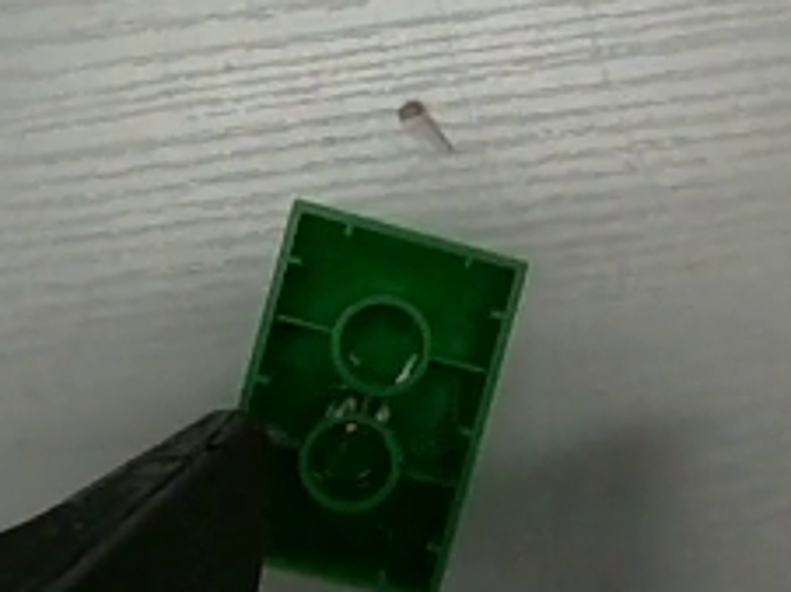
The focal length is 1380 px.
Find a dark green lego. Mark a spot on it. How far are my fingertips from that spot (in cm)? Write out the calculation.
Where the fingertips would meet: at (533, 445), depth ≈ 14.9 cm
Dark green lego: at (386, 320), depth ≈ 18.2 cm
Forward = object depth − fingertip depth = 18.2 − 14.9 = 3.3 cm
Right of the fingertips ≈ -2.0 cm
Down from the fingertips ≈ -1.3 cm
Distance = √(forward² + right² + down²) = √(3.3² + (-2.0)² + (-1.3)²) = 4.1 cm
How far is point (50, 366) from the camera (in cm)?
19.6
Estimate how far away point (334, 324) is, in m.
0.18
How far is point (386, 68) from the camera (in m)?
0.20
